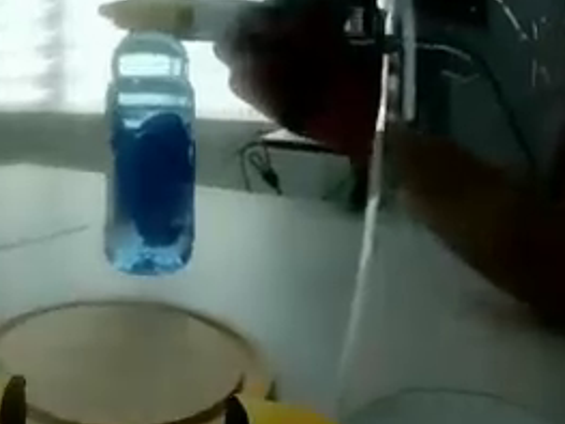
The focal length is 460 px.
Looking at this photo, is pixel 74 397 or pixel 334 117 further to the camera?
pixel 334 117

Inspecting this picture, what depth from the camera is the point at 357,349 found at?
0.307m

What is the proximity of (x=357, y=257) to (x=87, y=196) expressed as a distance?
19.78 inches

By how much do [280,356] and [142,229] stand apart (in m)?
0.132

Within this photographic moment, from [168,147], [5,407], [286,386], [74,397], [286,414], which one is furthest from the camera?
[168,147]

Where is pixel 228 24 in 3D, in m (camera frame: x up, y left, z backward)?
(0.129, 0.032, -0.296)

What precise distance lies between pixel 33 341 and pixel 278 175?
99.6 cm

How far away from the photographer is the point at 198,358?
0.245 metres

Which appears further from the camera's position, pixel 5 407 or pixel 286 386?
pixel 286 386

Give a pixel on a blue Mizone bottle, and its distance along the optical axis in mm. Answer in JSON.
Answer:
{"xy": [151, 168], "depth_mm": 308}

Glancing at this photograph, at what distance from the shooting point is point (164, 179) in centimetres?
31.3

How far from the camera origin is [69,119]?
5.259 feet

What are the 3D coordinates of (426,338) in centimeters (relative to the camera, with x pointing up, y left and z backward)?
(-9.5, -11.6, -33.1)

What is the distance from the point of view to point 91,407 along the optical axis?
179 millimetres

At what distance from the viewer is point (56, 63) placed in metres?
1.590

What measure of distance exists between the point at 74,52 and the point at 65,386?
1.692 metres

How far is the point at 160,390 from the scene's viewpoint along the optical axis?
206 mm

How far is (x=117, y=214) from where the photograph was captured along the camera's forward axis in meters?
0.313

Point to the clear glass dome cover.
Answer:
(482, 143)
